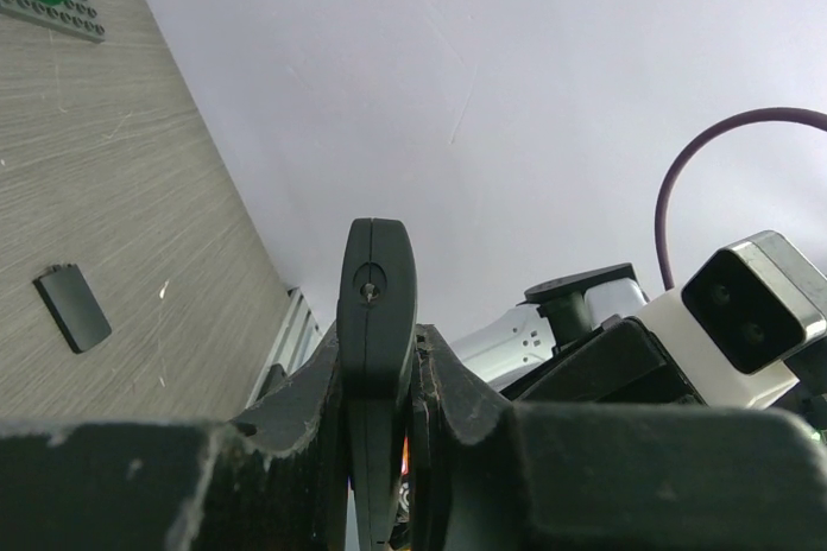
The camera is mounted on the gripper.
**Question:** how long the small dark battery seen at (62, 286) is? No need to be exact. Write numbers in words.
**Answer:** Six centimetres.

